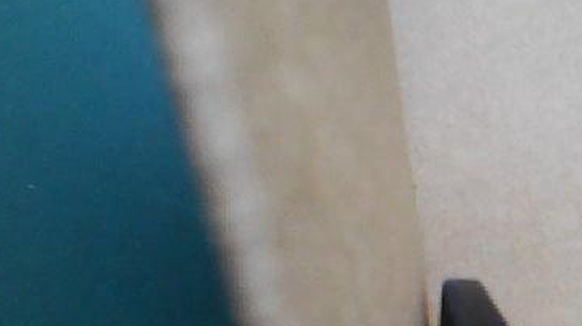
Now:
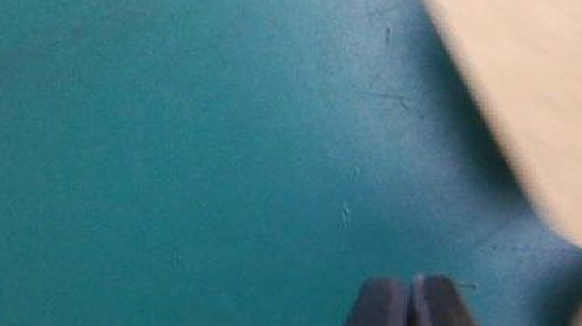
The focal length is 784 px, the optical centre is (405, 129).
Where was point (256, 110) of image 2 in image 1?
out of view
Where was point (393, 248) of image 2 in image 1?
out of view
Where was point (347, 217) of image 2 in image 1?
out of view
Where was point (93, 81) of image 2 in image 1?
out of view
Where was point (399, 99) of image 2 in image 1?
out of view
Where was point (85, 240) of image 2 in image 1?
out of view
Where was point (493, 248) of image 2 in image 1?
out of view
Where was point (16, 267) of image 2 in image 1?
out of view
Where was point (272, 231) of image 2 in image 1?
out of view
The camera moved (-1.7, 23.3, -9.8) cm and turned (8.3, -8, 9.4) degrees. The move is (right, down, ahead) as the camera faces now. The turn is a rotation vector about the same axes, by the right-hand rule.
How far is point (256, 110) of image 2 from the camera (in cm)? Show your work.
Match in image 1: out of view, so can't triangulate
Estimated depth ≈ 28.8 cm
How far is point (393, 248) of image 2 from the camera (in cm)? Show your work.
Match in image 1: out of view, so can't triangulate
Estimated depth ≈ 28.3 cm
